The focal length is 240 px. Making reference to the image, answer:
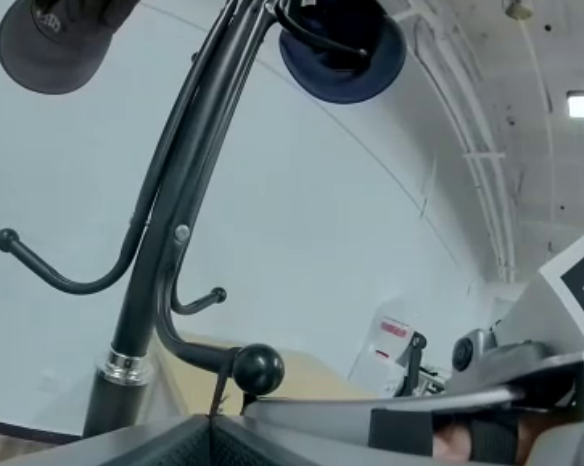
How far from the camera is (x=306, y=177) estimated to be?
1473mm

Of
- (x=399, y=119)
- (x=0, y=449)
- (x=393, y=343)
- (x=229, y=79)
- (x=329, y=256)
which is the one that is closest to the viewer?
(x=229, y=79)

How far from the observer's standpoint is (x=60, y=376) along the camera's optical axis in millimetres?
583

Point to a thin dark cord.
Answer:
[221, 384]

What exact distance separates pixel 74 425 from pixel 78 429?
1.48 inches

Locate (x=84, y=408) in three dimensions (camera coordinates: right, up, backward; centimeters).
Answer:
(-89.9, -77.3, -62.9)

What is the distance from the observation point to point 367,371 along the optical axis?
184.5 cm

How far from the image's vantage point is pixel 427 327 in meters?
2.891

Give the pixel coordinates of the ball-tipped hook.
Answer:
(256,367)

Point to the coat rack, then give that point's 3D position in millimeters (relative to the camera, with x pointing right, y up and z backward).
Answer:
(179, 196), at (-80, 30, -170)

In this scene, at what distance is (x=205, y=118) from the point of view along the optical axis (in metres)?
0.190

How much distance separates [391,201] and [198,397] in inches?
79.94

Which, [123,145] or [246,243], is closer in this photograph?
[123,145]

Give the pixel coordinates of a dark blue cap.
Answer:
(343, 36)

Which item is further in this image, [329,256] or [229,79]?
[329,256]

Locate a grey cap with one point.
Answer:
(68,20)

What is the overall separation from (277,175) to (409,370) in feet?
7.732

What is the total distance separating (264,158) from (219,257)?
1.843 ft

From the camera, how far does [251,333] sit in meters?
1.234

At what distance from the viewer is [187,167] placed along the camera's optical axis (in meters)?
0.178

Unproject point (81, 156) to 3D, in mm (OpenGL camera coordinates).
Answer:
(-750, 348, -713)

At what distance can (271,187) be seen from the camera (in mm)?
1307
